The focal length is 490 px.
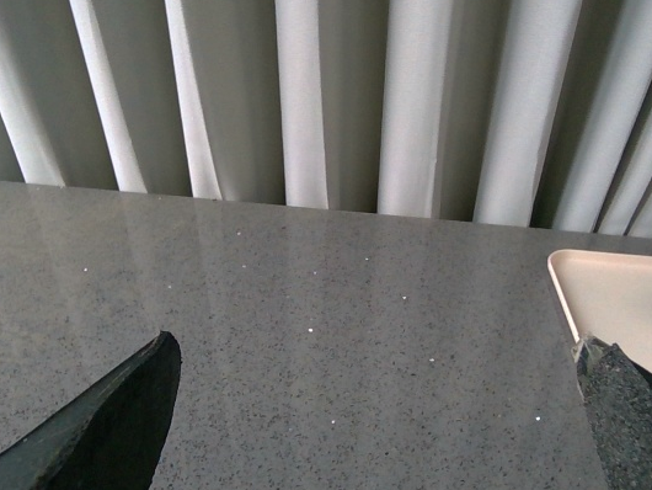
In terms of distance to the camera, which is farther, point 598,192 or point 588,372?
point 598,192

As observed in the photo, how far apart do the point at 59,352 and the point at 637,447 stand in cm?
47.2

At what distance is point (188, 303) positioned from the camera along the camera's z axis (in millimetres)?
505

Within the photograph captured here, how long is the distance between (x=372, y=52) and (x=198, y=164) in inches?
10.76

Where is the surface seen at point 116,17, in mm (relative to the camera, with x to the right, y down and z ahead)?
(-249, -270, 582)

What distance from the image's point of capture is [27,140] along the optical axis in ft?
2.310

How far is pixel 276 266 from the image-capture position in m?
0.564

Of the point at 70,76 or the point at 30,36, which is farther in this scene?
the point at 70,76

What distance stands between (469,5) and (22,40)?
1.808 feet

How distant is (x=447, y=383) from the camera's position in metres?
0.415

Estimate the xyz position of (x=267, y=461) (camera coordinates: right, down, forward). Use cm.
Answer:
(-4.2, 15.5, 35.1)

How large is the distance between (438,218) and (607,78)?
257 millimetres

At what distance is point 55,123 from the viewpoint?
701 mm

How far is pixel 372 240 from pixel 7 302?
0.408 m

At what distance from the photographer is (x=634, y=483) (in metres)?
0.081

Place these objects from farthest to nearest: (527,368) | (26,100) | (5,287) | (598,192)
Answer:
(26,100)
(598,192)
(5,287)
(527,368)

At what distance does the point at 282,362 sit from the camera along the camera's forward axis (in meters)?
0.434

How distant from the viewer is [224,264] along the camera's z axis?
56.9cm

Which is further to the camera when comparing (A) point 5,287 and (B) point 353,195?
(B) point 353,195

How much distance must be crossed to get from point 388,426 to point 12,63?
0.639 metres

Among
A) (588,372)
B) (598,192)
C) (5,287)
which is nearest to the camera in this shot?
(588,372)

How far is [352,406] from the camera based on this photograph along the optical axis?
15.44 inches

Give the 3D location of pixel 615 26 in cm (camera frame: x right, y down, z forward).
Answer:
(30.8, -23.2, 51.5)
